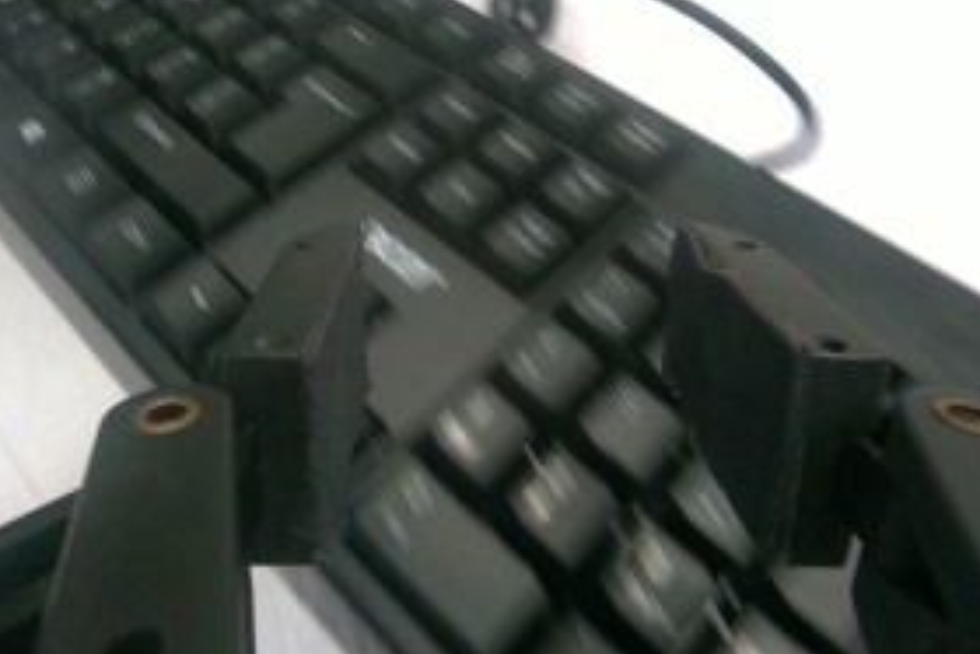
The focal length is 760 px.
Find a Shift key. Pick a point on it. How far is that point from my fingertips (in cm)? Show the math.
Where the fingertips would meet: at (509, 298), depth: about 11.2 cm
Shift key: at (169, 166), depth: about 17.5 cm
Forward = object depth - fingertip depth = 17.5 - 11.2 = 6.3 cm
Right of the fingertips: about -7.3 cm
Down from the fingertips: about -2.6 cm
Total distance = sqrt(forward^2 + right^2 + down^2) = sqrt(6.3^2 + (-7.3)^2 + (-2.6)^2) = 10.0 cm
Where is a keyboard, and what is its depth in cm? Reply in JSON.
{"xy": [208, 92], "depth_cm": 19.0}
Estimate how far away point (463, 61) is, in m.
0.197
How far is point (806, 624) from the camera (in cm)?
11.5
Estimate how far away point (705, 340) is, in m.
0.092
